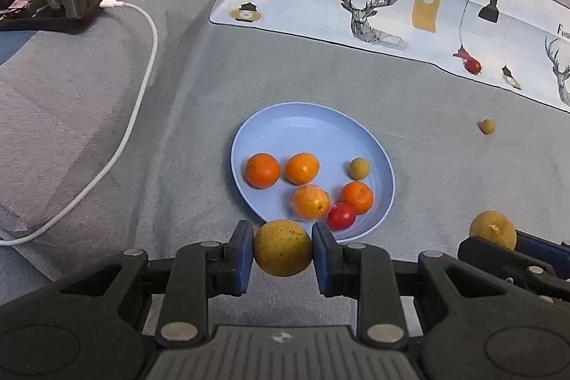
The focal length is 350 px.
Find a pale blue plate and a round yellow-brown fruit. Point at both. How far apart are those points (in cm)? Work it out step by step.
Pale blue plate: pixel (282, 130), depth ≈ 43.1 cm
Round yellow-brown fruit: pixel (282, 247), depth ≈ 12.6 cm
Difference across the image ≈ 5.6 cm
Depth difference = 43.1 - 12.6 = 30.5 cm
Distance = sqrt(difference across the image^2 + depth difference^2) = sqrt(5.6^2 + 30.5^2) = 31.0 cm
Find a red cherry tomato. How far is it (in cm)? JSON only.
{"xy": [342, 215], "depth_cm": 35.3}
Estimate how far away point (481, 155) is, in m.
0.496
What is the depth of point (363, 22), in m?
0.660
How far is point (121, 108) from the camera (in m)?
0.263
